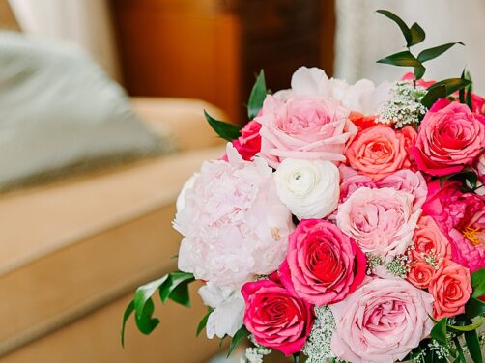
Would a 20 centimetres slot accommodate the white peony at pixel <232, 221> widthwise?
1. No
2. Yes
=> 2
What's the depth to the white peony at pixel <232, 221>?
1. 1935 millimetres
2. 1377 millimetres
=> 2
